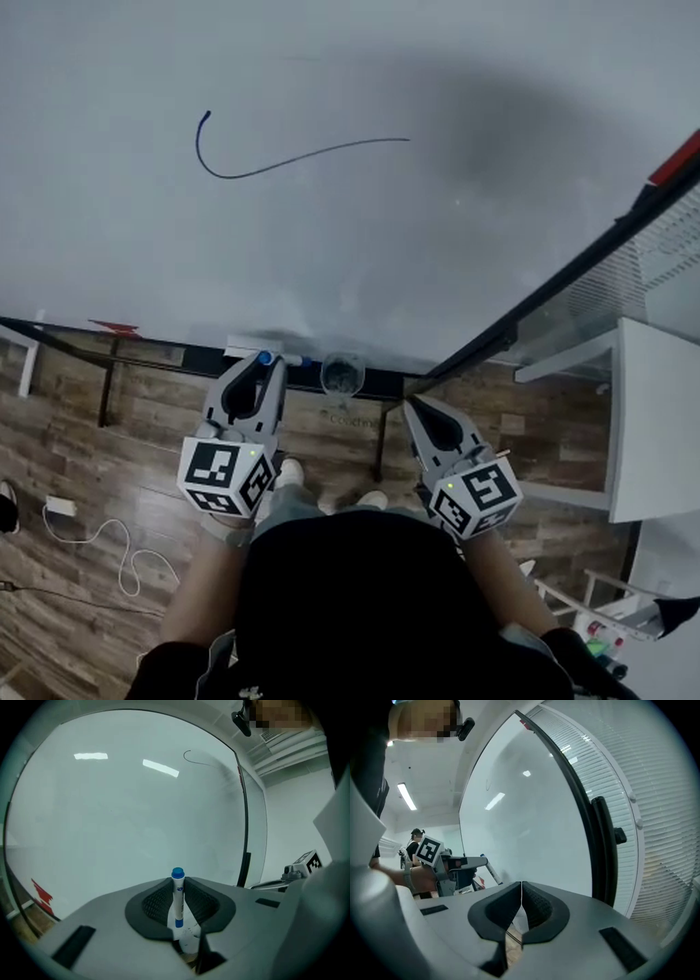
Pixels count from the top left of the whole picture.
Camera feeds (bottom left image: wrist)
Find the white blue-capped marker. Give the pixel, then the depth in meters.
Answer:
[178, 905], 0.110 meters

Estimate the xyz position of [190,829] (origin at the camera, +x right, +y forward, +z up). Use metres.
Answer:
(0.030, 0.170, 0.020)

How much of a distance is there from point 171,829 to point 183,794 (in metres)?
0.082

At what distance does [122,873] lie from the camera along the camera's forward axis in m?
0.127

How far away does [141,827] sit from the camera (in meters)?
0.139

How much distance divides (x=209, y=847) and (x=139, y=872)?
0.160 metres

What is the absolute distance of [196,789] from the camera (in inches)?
6.98

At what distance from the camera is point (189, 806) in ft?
0.559

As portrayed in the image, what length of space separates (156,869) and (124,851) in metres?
0.066

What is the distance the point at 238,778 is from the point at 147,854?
0.442m

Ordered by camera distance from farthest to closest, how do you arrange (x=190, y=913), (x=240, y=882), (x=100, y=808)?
(x=240, y=882)
(x=190, y=913)
(x=100, y=808)

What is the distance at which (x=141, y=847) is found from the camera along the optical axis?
139mm

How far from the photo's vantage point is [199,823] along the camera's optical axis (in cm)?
17.8

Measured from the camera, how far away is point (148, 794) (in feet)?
0.467

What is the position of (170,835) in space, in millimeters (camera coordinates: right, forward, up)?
(-10, 157, 7)

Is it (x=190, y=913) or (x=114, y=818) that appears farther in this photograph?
(x=190, y=913)

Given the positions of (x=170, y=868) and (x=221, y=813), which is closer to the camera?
(x=170, y=868)

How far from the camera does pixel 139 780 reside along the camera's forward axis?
0.443 ft
